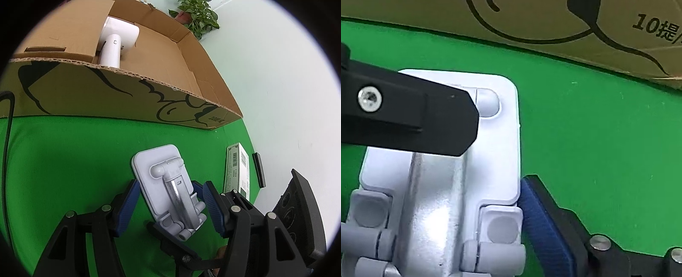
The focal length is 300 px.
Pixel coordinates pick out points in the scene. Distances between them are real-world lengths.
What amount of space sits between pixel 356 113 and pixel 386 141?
1.3 cm

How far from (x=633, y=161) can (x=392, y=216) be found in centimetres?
12.9

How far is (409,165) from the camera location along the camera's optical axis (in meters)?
0.118

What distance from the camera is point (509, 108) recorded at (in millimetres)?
143

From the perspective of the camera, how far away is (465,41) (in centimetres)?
19.0

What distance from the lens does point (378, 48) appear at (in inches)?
6.87

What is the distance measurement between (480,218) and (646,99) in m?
0.140

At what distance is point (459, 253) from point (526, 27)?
0.439ft

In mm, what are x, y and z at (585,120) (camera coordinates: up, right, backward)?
(9, 44, -173)

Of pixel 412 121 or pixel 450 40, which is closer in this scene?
pixel 412 121

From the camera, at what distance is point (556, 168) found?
6.02 inches

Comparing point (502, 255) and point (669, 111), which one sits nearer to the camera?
point (502, 255)

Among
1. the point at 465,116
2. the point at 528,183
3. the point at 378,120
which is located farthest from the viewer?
the point at 528,183

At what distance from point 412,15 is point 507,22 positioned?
63 millimetres

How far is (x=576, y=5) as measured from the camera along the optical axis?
0.160 m

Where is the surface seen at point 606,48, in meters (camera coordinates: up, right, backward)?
(0.054, 0.063, -0.184)

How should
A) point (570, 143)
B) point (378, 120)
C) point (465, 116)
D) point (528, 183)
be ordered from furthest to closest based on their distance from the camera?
point (570, 143)
point (528, 183)
point (465, 116)
point (378, 120)

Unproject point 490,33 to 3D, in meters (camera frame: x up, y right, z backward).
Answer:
(0.067, -0.012, -0.186)

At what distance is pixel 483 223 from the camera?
115 millimetres

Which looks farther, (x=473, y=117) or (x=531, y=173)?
(x=531, y=173)

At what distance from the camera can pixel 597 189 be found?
0.493ft

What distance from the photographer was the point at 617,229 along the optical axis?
141 mm

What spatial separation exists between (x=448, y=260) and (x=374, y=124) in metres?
0.059
